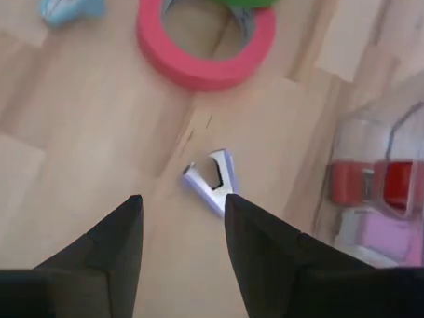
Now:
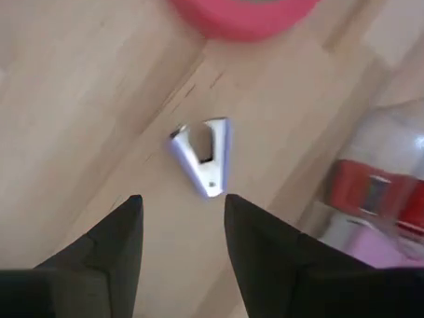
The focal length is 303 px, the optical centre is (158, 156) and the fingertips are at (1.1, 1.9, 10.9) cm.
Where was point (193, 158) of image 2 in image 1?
[206, 186]
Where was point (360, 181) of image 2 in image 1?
[353, 176]
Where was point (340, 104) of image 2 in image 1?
[317, 118]
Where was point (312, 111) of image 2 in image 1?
[295, 128]
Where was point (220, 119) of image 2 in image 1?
[220, 151]
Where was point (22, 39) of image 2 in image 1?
[55, 124]
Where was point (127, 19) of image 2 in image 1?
[128, 92]
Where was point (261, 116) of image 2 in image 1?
[253, 141]
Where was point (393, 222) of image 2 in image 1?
[384, 202]
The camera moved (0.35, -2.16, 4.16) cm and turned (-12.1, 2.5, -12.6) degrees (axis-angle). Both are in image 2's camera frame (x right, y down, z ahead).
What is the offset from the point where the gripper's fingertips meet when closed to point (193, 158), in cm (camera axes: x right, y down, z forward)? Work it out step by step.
Match in image 1: (206, 186)
Lens distortion: small
Without the rotation = (206, 186) rotated by (12.1, -2.5, 12.6) degrees = (192, 131)
Parallax in y = 131 - 158 = -27 px
Pixels from centre = 131 - 156 = -25 px
Depth = (focal length * move down - pixels from centre * move ahead) / parallax = (303 * (-2.16) - (-25) * 4.16) / (-27) = (-654.48 - (-104)) / (-27) = -550.48 / (-27) = 20.4 cm
Right of the camera = (x - centre x) * depth / focal length = (193 - 158) * 20.4 / 303 = 2.4 cm
Down from the camera = (y - centre y) * depth / focal length = (158 - 156) * 20.4 / 303 = 0.1 cm
From the fingertips = (right, down, depth) - fingertips = (2.4, 0.1, 20.4) - (1.1, 1.9, 10.9) = (1.3, -1.8, 9.5) cm
If I closed now, would that point be between the fingertips? no
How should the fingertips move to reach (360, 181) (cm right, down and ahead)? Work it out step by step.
Match in image 1: (353, 176)
Lens distortion: small
Without the rotation = (353, 176) rotated by (12.1, -2.5, 12.6) degrees = (332, 152)
Parallax in y = 152 - 181 = -29 px
Pixels from centre = 152 - 156 = -4 px
Depth = (focal length * move down - pixels from centre * move ahead) / parallax = (303 * (-2.16) - (-4) * 4.16) / (-29) = (-654.48 - (-16.64)) / (-29) = -637.84 / (-29) = 22.0 cm
Right of the camera ~ 14.8 cm
Down from the camera ~ 1.9 cm
From the fingertips = (right, down, depth) - fingertips = (14.8, 1.9, 22.0) - (1.1, 1.9, 10.9) = (13.7, 0.0, 11.1) cm
If I closed now, would that point be between the fingertips? no
